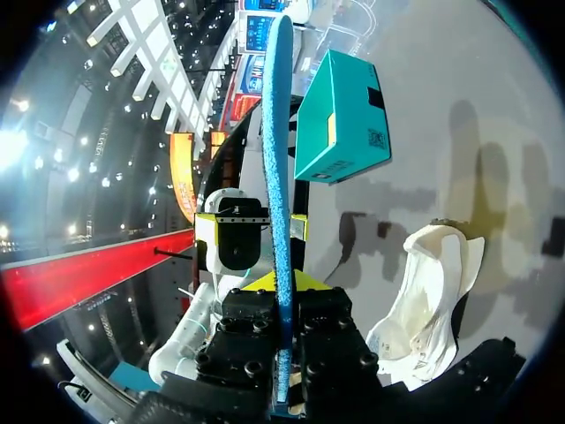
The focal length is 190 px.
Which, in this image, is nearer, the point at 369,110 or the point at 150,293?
the point at 369,110

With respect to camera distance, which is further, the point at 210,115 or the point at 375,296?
the point at 210,115

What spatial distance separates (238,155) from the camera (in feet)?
8.526

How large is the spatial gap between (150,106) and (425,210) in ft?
22.896

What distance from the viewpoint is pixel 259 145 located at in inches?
103.71

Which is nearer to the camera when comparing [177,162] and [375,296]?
[375,296]

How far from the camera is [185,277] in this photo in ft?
19.168

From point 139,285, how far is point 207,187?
5.066 m

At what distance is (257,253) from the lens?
0.282 meters

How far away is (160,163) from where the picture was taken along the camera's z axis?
17.109ft

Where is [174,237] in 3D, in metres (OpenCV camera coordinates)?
(-4.125, 1.225, 5.930)

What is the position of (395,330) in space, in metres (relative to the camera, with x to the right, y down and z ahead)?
(0.130, 0.152, 0.158)

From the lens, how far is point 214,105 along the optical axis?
6072mm

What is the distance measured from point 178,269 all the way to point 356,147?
23.904ft

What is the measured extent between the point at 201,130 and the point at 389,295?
725.6 centimetres

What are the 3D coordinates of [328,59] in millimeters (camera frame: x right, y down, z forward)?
(115, -394, 392)

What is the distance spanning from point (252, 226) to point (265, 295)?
19.4 cm

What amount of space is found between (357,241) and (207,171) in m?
2.449

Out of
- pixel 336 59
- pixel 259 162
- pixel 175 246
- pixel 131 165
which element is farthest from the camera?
pixel 175 246

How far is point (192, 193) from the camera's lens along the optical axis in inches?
230.45

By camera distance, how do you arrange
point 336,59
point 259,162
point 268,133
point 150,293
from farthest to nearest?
point 150,293, point 259,162, point 336,59, point 268,133

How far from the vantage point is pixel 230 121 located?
5.901 meters

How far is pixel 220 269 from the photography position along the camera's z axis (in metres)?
0.272
